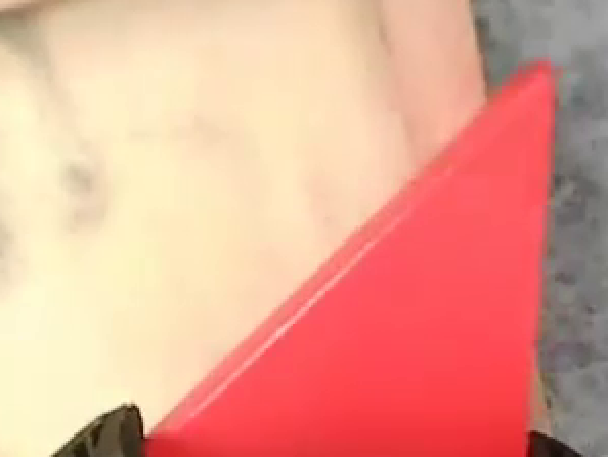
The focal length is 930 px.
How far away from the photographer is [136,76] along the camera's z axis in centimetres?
13.4

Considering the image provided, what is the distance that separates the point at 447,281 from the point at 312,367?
20mm

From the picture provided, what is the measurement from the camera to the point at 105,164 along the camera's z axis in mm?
140

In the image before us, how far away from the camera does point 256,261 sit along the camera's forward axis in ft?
0.471

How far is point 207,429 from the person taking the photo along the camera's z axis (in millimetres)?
117

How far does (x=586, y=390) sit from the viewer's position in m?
0.145

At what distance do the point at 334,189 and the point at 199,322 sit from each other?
1.27 inches

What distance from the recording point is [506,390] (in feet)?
0.382

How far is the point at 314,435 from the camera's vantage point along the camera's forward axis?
0.385ft

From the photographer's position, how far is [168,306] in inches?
5.87

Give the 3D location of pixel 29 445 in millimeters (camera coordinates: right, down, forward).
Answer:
(-49, 39, 164)

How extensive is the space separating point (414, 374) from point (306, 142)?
38mm

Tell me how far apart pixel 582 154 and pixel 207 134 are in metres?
0.053

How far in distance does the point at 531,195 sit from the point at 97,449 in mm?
62

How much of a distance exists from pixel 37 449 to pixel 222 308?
0.154 ft

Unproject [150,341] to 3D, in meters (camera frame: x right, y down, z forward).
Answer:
(-0.025, 0.019, 0.152)

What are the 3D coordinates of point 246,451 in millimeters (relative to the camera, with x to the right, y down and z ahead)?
(-7, 29, 118)

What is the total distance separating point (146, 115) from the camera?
0.136 metres
